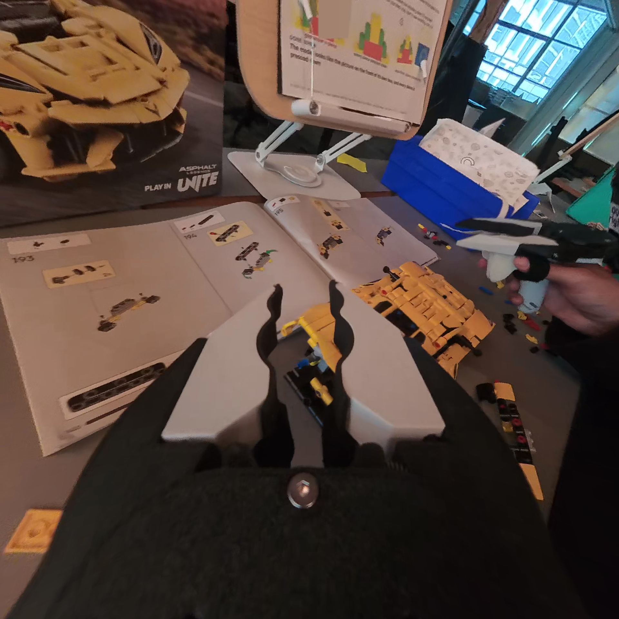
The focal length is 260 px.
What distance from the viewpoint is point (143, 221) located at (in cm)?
28.9

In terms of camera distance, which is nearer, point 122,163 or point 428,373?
point 428,373

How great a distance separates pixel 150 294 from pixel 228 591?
0.24 meters

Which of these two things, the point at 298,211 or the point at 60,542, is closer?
the point at 60,542

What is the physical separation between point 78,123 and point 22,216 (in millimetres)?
96

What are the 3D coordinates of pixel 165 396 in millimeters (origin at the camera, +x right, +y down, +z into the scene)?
(-40, 24, 72)

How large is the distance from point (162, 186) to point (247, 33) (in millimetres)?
173

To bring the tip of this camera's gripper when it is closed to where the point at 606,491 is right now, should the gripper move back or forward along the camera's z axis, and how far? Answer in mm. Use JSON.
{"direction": "forward", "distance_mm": 77}

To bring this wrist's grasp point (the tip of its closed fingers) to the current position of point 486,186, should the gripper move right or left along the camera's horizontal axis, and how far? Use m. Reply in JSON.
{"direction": "right", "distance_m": 0.370}

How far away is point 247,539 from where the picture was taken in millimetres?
44

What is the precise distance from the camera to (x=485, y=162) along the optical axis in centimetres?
56.4

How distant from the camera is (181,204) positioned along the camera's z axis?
33.0cm

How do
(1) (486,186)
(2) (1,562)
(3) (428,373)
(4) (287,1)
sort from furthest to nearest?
1. (1) (486,186)
2. (4) (287,1)
3. (2) (1,562)
4. (3) (428,373)

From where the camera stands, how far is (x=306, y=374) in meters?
0.22

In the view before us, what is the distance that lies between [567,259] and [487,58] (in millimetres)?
6968

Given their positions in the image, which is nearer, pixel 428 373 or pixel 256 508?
pixel 256 508

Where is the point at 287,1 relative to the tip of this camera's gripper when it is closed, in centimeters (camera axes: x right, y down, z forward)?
(-2.2, -28.9, 10.3)

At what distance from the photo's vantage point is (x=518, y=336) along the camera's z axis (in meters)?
0.38

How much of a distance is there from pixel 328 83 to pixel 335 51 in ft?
0.11

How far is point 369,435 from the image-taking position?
0.07 metres

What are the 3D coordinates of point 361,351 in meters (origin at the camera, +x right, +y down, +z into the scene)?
(0.018, 0.014, 0.088)

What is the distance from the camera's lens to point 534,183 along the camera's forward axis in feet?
3.84

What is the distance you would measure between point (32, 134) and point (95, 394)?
0.21m

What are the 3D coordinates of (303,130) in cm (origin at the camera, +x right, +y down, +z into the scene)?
(-6.1, -183.8, 266.6)

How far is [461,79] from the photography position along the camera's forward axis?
120.1 centimetres

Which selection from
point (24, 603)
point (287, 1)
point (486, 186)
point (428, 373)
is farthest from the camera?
point (486, 186)

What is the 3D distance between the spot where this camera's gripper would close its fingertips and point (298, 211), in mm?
244
